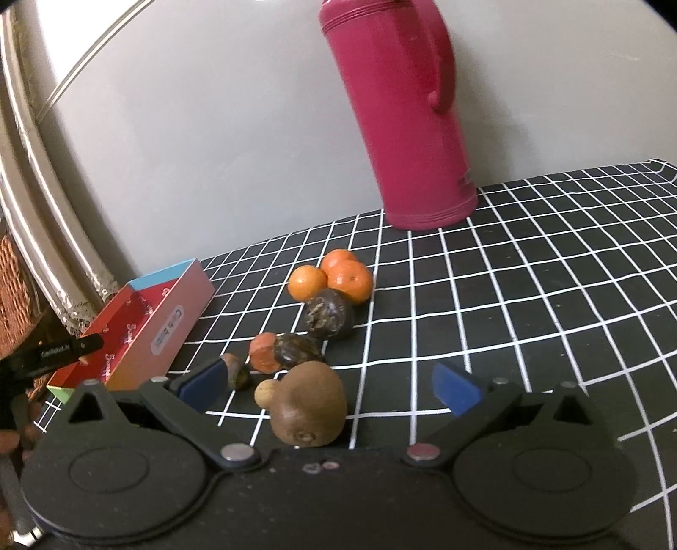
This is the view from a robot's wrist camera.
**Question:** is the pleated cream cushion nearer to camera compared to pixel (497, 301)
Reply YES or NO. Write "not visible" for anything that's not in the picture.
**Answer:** not visible

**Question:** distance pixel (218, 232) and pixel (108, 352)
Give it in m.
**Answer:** About 0.314 m.

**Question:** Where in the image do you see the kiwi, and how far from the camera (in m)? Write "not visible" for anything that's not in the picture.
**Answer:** (308, 408), 0.172 m

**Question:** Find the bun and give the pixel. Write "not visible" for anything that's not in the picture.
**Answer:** not visible

